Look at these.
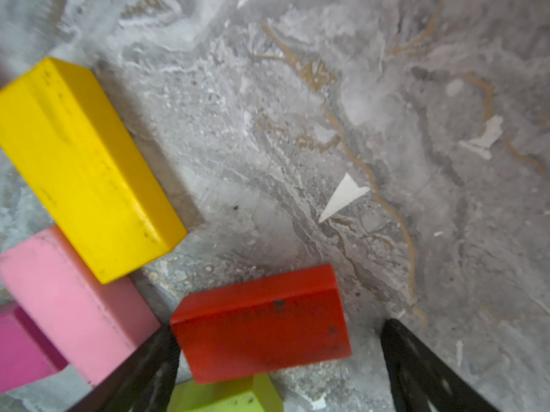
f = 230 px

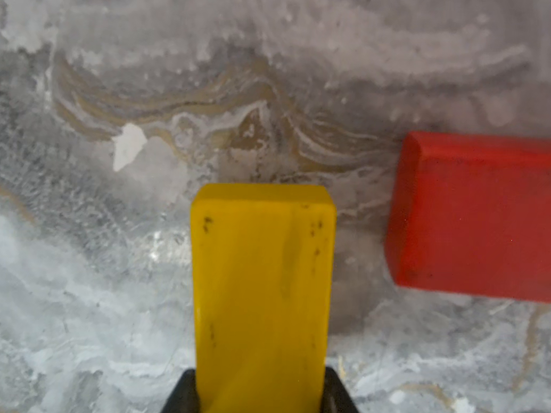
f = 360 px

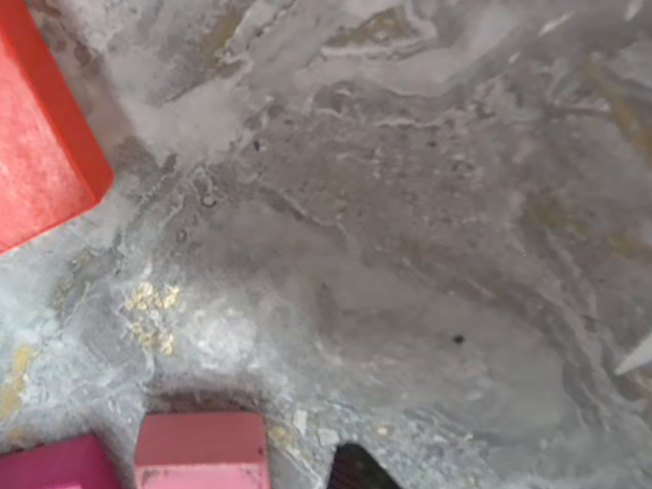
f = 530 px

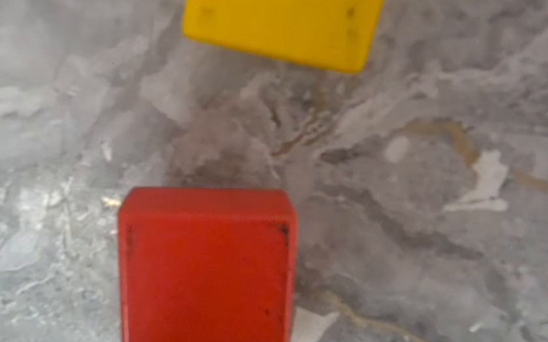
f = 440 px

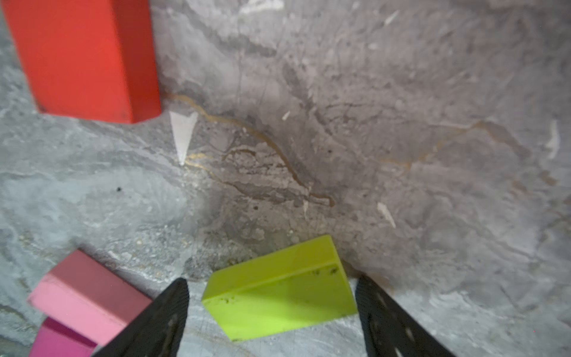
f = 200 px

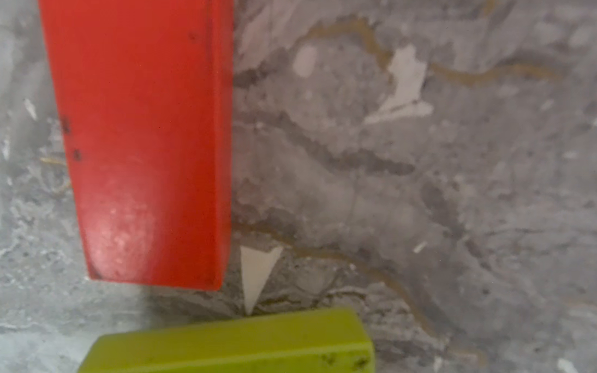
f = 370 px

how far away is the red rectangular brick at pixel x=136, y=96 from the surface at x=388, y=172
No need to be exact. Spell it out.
Two inches.
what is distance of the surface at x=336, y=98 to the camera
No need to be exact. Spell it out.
Three inches.
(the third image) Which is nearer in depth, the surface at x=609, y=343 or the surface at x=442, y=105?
The surface at x=442, y=105.
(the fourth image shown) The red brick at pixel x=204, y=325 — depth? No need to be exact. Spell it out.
Three inches.
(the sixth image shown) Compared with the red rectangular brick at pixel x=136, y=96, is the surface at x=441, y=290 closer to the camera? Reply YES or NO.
NO.
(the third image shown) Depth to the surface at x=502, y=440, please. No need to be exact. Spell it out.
Six inches.
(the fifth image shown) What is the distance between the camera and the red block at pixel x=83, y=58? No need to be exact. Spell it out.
Two inches.
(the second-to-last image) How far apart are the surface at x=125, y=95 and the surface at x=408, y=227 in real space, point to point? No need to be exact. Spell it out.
Four inches.
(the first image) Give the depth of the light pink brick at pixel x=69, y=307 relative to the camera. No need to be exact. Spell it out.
Three inches.
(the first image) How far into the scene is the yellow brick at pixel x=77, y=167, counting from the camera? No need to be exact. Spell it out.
Three inches.
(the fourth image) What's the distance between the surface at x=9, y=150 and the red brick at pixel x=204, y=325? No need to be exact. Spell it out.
Two inches.
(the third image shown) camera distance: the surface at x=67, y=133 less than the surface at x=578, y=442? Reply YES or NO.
YES.
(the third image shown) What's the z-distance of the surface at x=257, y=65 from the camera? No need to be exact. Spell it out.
Four inches.
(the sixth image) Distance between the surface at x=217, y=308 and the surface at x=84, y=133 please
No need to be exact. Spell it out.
Two inches.
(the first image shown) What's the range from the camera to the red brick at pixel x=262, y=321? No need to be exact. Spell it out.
Three inches.
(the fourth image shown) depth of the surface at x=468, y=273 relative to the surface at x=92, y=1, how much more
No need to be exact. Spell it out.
One inch.
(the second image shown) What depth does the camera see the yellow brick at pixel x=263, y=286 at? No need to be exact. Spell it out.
Three inches.
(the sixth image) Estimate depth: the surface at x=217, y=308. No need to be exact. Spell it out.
Four inches.
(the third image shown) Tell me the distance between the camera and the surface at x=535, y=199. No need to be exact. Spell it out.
Five inches.
